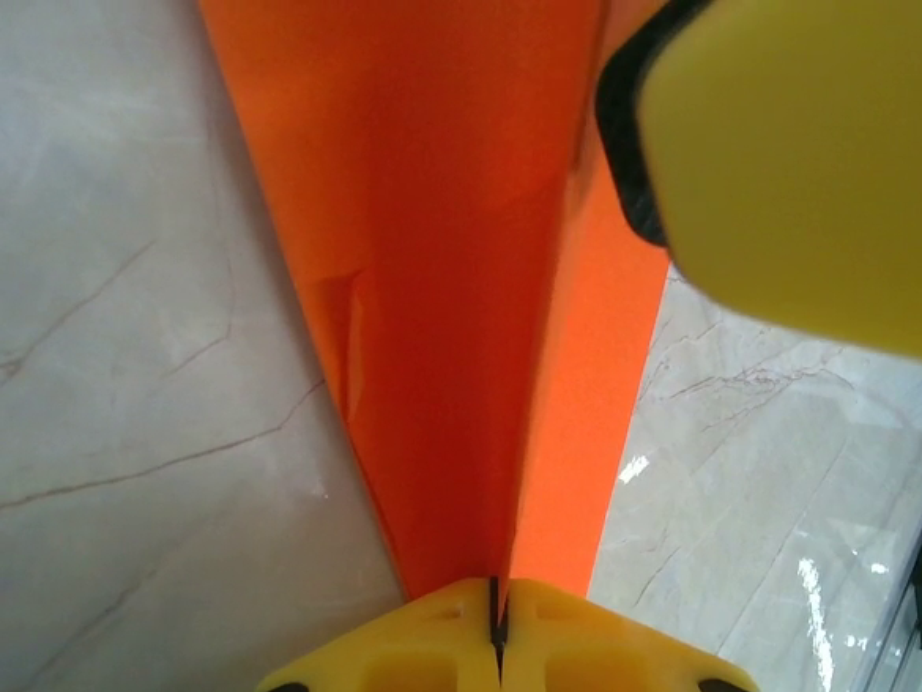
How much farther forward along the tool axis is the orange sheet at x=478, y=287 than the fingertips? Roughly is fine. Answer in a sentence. Projected onto the approach axis, the distance from the fingertips to the orange sheet at x=478, y=287 comes to 0.01 m.
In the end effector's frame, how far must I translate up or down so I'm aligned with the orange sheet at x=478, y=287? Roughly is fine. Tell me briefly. You'd move 0.05 m up.
